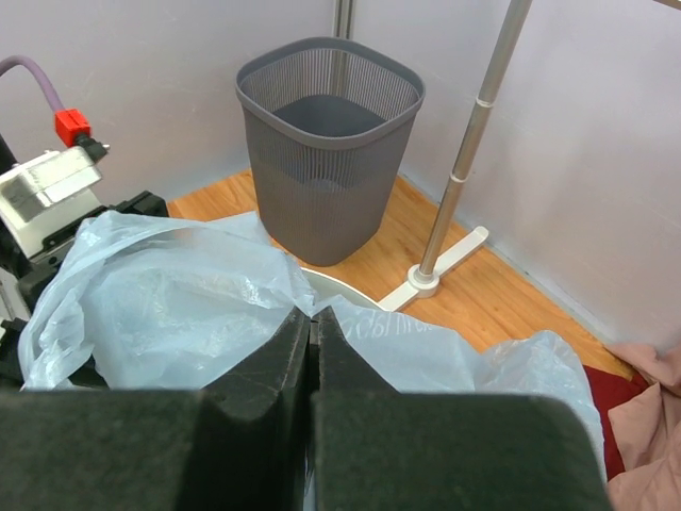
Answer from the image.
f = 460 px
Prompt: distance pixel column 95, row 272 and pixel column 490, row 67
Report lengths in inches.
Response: 18.2 in

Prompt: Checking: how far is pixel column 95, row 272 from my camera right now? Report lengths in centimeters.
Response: 19.6 cm

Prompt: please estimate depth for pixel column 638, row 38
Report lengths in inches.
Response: 22.4 in

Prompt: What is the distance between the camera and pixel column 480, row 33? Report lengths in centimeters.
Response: 72.5 cm

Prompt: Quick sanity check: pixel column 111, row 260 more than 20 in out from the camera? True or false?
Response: False

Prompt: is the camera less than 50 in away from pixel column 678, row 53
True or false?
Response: True

